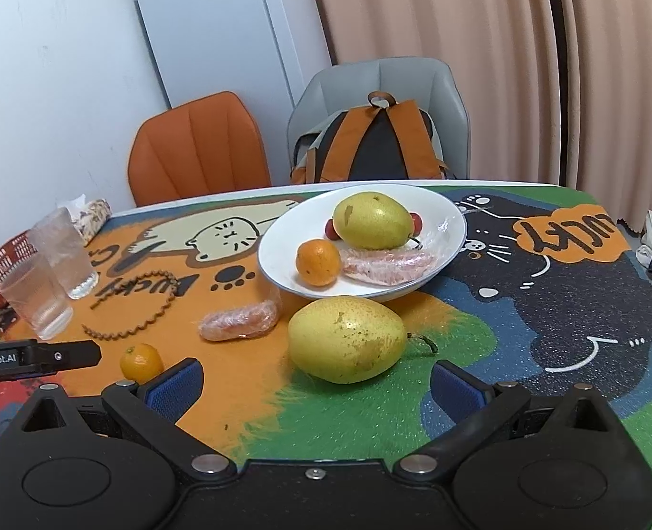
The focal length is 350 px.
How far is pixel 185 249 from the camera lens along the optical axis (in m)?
0.48

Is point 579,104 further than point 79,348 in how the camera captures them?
Yes

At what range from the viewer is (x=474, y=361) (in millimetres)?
238

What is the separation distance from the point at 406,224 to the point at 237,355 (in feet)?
0.64

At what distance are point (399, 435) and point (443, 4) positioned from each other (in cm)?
148.7

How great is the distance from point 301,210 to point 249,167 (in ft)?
2.46

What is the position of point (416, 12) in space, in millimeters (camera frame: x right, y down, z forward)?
(372, -1026, 1139)

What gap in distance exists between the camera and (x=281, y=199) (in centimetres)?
54.6

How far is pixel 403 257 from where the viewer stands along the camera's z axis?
30.5cm

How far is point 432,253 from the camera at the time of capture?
315 millimetres

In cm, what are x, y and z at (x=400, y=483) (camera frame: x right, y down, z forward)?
(1.3, 3.7, 5.2)

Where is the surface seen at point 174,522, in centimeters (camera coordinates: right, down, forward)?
(-2.2, 3.9, 3.9)

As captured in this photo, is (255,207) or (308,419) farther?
(255,207)

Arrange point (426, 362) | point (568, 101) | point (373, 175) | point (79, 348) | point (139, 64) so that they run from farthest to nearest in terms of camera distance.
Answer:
1. point (568, 101)
2. point (139, 64)
3. point (373, 175)
4. point (426, 362)
5. point (79, 348)

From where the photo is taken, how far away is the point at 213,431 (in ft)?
0.76

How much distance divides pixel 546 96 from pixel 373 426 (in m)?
1.52

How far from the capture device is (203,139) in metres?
1.09

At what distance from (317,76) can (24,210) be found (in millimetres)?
877

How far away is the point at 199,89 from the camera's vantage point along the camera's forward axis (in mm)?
1093

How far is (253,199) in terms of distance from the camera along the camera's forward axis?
1.871ft

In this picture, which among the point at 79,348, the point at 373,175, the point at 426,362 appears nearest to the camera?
the point at 79,348

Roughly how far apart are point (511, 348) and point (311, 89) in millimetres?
843

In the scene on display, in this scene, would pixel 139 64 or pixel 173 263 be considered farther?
pixel 139 64
